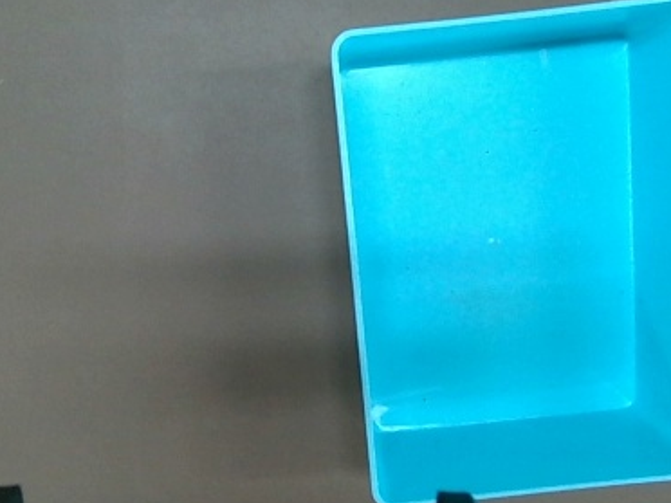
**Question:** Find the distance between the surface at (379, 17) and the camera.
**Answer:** Somewhere near 52.4 cm.

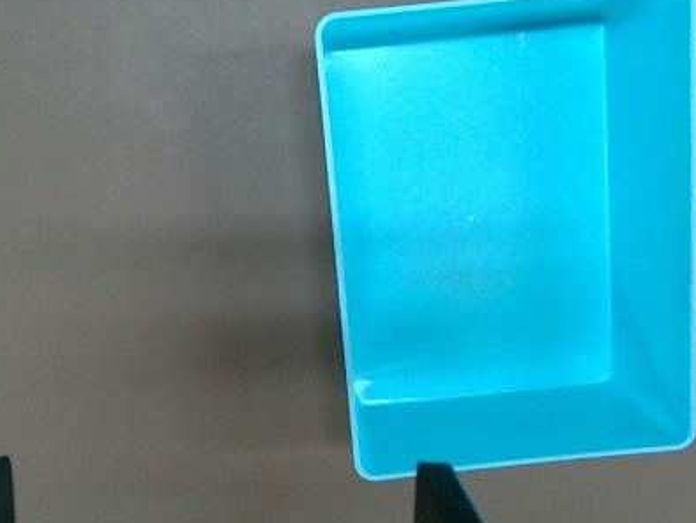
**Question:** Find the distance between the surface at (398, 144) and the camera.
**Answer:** Somewhere near 54.4 cm.

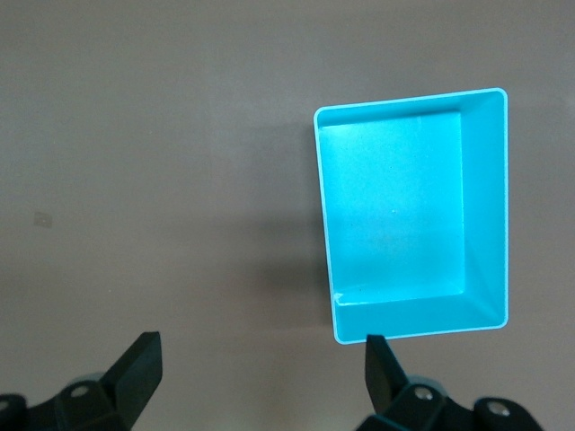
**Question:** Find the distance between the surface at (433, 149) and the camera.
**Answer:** Somewhere near 53.3 cm.

